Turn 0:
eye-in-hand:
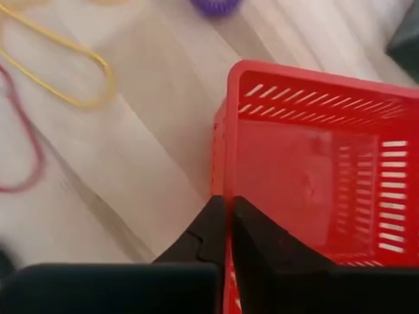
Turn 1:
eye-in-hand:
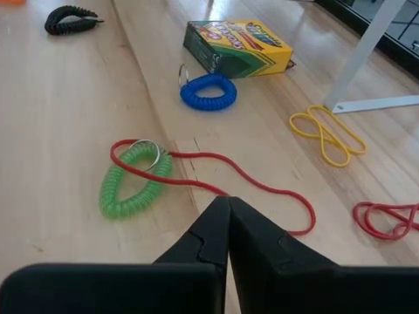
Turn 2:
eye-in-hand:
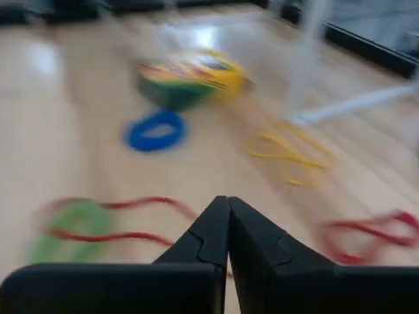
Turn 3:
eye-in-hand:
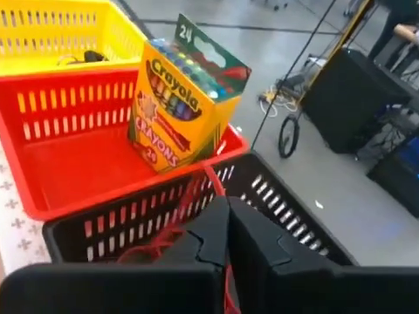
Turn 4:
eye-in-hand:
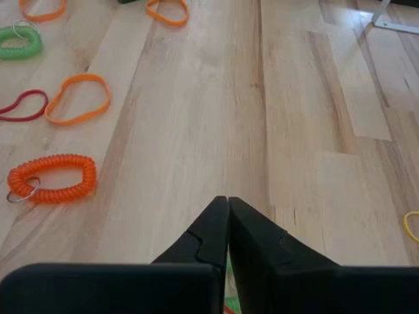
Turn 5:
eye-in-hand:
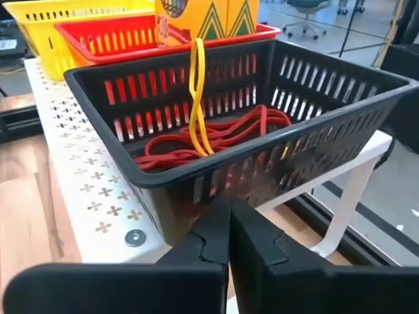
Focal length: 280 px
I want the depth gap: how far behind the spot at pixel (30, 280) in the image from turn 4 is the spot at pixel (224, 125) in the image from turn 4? The spot at pixel (224, 125) in the image from turn 4 is farther by 9.3 inches.
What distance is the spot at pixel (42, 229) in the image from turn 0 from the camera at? 6.0 inches or so.
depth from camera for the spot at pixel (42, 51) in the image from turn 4 The spot at pixel (42, 51) in the image from turn 4 sits about 11.4 inches away.
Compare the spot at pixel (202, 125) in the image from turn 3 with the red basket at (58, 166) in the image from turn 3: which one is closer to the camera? The spot at pixel (202, 125) in the image from turn 3 is nearer the lens.
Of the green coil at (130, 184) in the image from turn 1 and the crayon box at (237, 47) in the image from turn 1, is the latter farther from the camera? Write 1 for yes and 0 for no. 1
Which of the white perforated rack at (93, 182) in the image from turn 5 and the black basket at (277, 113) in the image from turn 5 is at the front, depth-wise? Pretty sure it's the white perforated rack.
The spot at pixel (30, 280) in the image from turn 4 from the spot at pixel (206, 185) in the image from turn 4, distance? Around 7.8 inches, point to point.
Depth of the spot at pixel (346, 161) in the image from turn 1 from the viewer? I'd estimate 9.6 inches.
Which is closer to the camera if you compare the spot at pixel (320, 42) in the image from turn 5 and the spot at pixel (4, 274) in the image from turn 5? The spot at pixel (4, 274) in the image from turn 5.
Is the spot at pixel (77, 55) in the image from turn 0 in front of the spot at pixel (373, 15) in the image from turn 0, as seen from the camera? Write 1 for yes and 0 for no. 1
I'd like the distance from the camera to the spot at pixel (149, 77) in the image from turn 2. I'd say 10.9 inches.
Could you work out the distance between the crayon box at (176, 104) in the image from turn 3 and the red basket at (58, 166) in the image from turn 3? 4.2 inches
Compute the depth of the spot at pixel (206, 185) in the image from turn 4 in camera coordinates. Close to 9.1 inches.
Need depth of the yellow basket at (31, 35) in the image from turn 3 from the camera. The camera is 10.7 inches from the yellow basket at (31, 35) in the image from turn 3.
